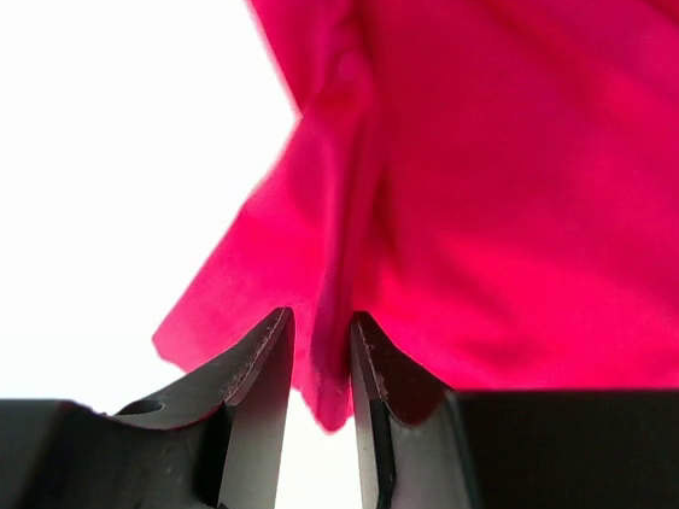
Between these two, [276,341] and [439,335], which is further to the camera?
[439,335]

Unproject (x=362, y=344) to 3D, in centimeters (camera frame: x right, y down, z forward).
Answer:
(0.5, 2.1, 11.0)

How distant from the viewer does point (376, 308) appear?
18.8 centimetres

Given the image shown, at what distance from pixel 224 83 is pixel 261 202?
0.139ft

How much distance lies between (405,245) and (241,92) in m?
0.078

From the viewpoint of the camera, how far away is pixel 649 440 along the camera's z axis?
32 mm

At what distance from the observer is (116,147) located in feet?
0.588

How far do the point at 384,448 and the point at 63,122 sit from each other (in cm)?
18.0

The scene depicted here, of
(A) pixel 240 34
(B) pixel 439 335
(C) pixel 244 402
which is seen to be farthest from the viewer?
(B) pixel 439 335

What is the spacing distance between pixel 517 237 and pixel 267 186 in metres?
0.091

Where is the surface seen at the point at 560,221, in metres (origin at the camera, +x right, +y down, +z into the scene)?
(0.076, -0.011, 0.161)

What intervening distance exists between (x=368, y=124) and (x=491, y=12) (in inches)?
1.82

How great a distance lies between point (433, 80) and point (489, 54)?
0.017 m

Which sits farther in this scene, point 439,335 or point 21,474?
point 439,335

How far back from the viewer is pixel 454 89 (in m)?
0.143

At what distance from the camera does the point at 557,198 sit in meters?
0.157

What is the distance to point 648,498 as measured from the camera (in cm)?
2.9

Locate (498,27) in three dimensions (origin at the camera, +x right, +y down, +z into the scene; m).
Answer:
(0.044, -0.063, 0.131)

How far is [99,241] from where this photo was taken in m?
0.213

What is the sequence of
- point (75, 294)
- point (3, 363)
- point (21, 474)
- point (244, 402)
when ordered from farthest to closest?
point (3, 363)
point (75, 294)
point (244, 402)
point (21, 474)

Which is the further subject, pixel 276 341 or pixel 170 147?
pixel 170 147

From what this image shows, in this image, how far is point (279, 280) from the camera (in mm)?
188

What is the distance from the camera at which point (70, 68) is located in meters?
0.163
